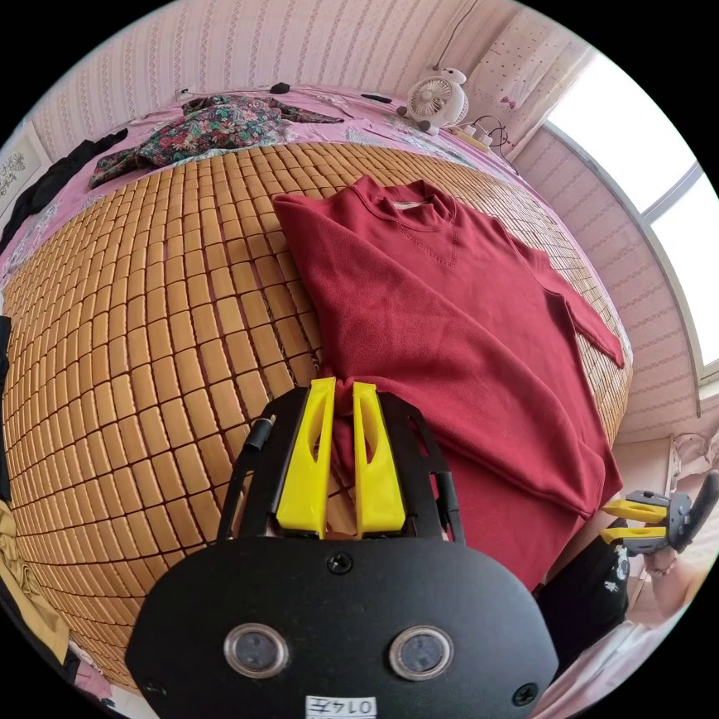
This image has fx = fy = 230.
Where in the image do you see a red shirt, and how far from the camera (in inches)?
x=445, y=306, 9 inches
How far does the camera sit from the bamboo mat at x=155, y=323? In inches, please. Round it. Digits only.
7
